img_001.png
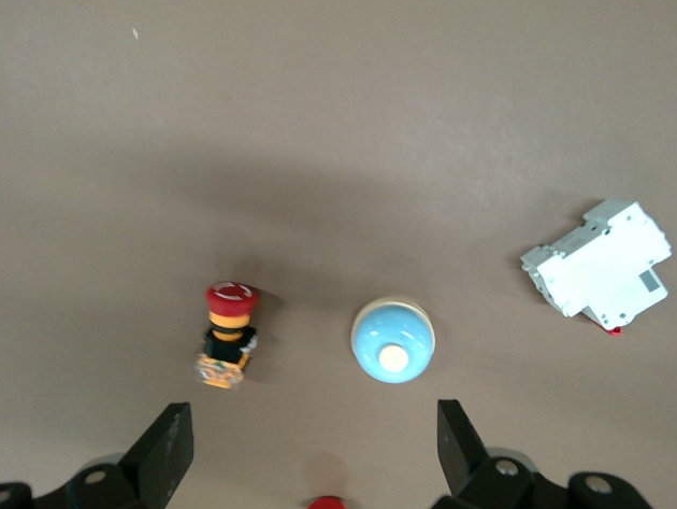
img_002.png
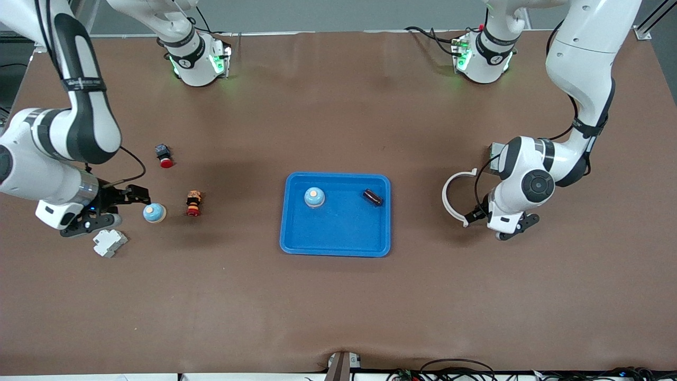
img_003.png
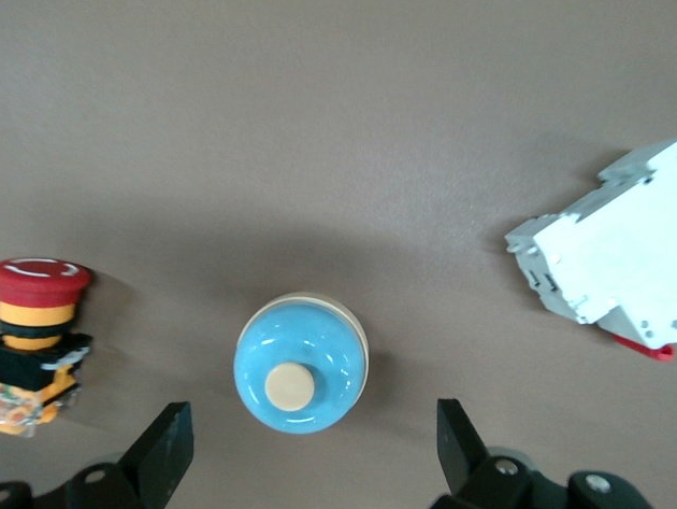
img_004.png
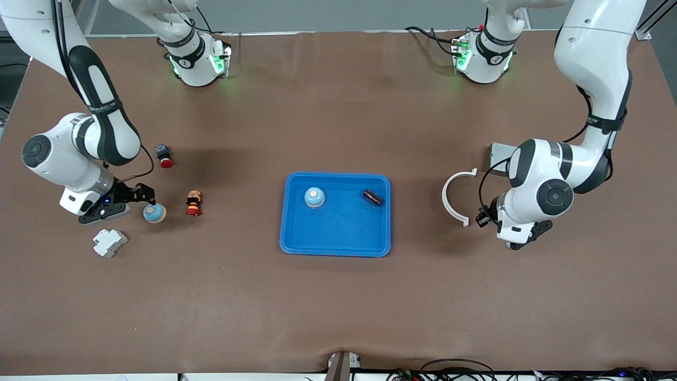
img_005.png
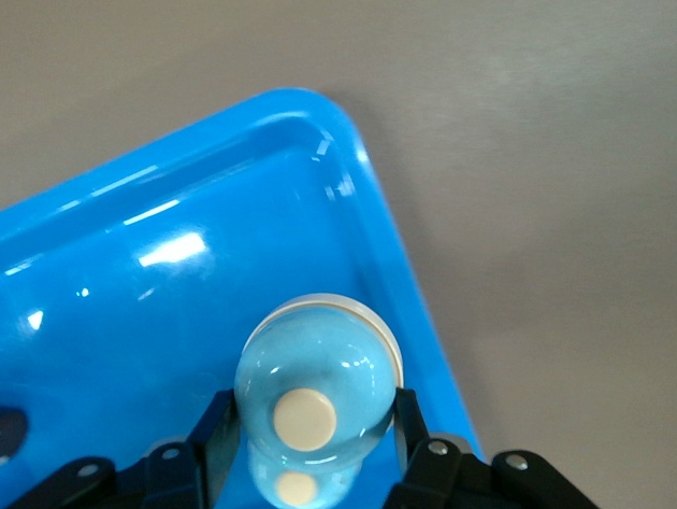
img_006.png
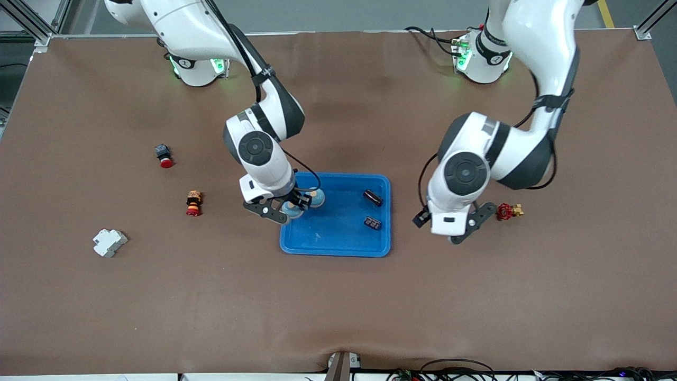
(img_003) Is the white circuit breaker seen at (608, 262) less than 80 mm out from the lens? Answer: no
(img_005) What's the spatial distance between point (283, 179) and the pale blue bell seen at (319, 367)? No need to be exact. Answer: Straight line: 129 mm.
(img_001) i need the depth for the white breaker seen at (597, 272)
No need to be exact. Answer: Maybe 271 mm.
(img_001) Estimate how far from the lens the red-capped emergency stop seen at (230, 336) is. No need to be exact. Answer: Roughly 317 mm from the viewpoint.
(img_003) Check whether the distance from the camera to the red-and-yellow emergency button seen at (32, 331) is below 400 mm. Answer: yes
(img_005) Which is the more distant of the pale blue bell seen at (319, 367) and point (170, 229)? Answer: Point (170, 229) sits farther back.
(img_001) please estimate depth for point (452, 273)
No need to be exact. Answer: The camera is 317 mm from point (452, 273).
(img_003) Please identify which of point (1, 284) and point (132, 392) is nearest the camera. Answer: Point (1, 284), I think.
